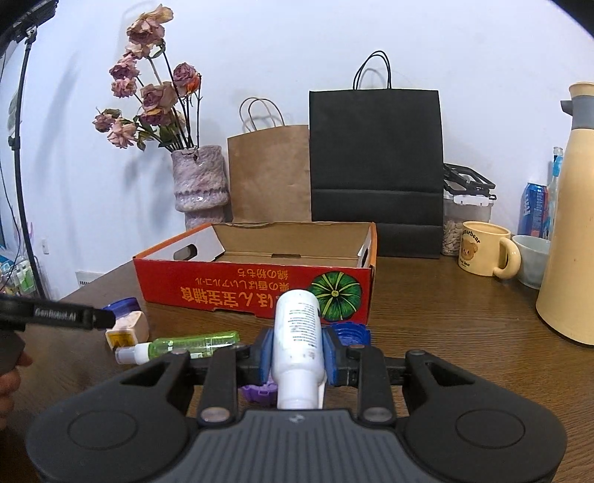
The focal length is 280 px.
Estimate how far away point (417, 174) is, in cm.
44.9
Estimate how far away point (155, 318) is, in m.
0.33
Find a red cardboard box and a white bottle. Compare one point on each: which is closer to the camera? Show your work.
Red cardboard box: pixel (221, 265), depth ≈ 30.7 cm
White bottle: pixel (297, 354), depth ≈ 11.3 cm
Comparison: 11.3 < 30.7
Closer: white bottle
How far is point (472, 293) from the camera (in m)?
0.34
